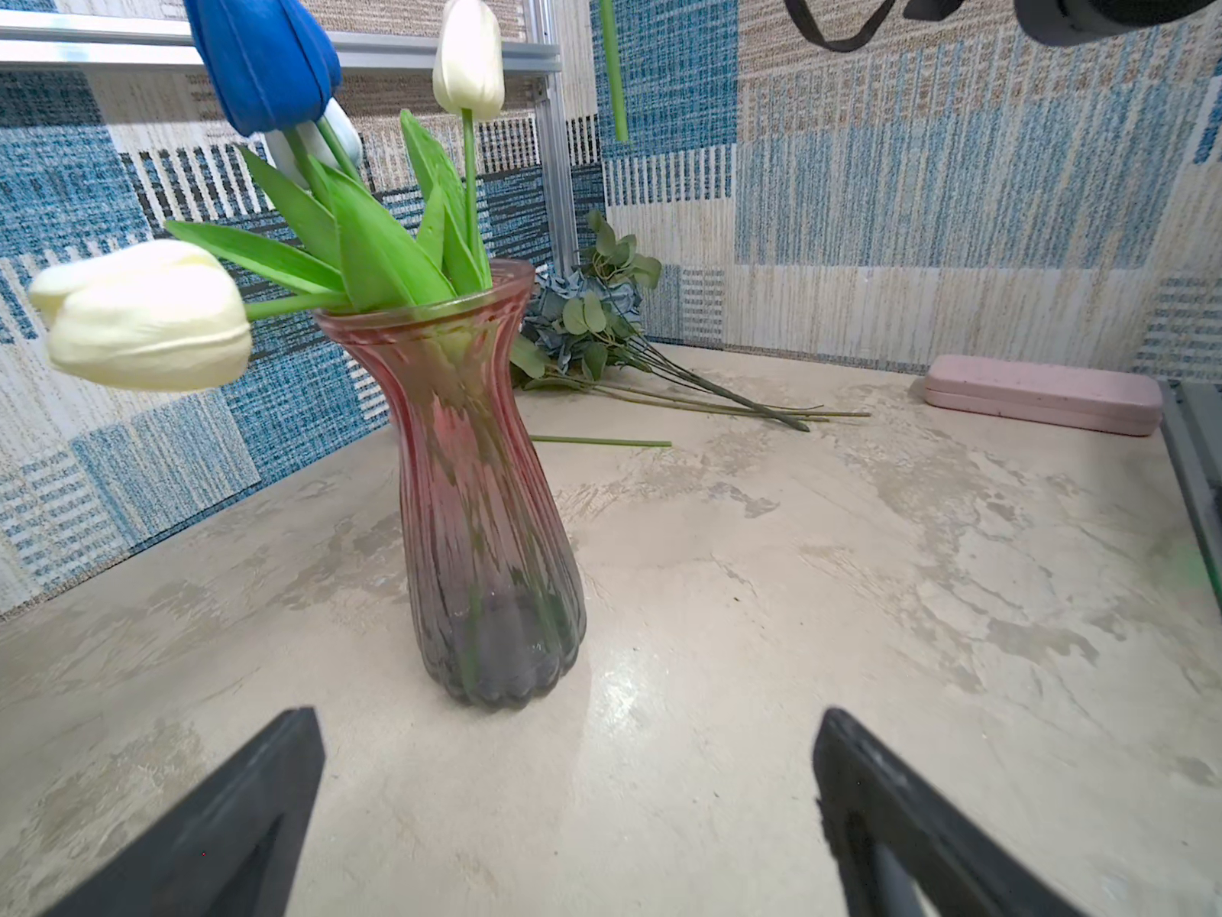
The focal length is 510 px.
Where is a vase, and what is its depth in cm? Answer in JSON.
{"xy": [491, 565], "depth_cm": 25.8}
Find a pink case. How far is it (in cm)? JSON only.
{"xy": [1097, 399], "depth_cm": 44.3}
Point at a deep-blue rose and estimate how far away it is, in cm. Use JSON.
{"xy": [262, 43], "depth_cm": 14.6}
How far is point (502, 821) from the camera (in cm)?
24.6
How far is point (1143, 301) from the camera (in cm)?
49.6
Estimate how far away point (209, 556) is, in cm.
46.5
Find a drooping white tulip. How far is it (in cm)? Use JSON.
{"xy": [282, 154], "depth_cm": 17.2}
